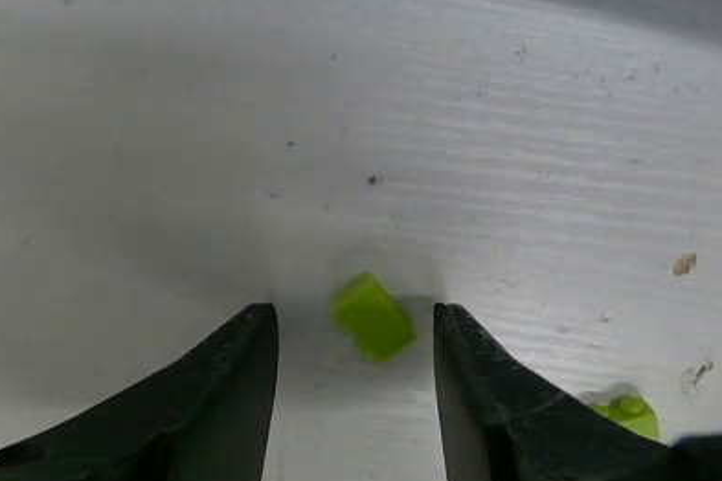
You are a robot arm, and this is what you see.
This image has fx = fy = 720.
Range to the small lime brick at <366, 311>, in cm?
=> 14.9
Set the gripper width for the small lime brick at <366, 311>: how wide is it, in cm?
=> 1.1
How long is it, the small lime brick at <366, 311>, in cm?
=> 1.8
